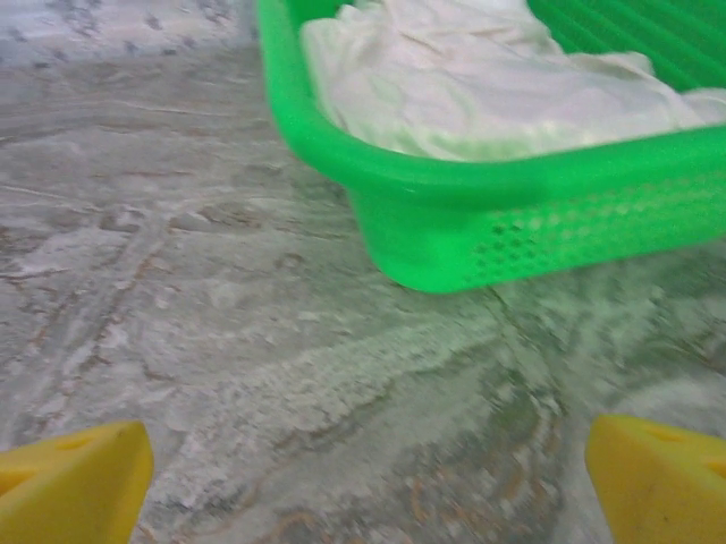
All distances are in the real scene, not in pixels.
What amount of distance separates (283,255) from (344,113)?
0.09 m

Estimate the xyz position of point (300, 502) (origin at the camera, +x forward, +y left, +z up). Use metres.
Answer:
(0.154, 0.023, -0.081)

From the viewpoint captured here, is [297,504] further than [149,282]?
No

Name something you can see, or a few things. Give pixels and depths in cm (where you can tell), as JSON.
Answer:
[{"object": "green basket", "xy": [511, 215]}, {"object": "crumpled white t-shirt", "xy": [477, 91], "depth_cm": 23.3}]

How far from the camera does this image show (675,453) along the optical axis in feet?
0.23

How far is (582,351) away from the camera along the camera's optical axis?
190 mm

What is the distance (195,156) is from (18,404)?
0.17 m

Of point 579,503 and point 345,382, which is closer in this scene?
point 579,503

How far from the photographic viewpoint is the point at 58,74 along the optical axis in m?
0.37

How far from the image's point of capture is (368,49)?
28.9cm

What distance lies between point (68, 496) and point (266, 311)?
13.9cm

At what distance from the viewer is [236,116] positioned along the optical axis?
12.54 inches

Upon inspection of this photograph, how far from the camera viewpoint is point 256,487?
0.517 feet

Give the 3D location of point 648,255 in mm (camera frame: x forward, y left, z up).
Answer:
(224, -145, 9)

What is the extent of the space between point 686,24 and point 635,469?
28.3 centimetres

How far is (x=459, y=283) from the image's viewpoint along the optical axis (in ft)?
0.64

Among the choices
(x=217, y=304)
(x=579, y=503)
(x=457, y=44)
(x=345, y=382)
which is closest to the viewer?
(x=579, y=503)

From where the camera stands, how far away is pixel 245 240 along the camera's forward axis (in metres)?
0.24
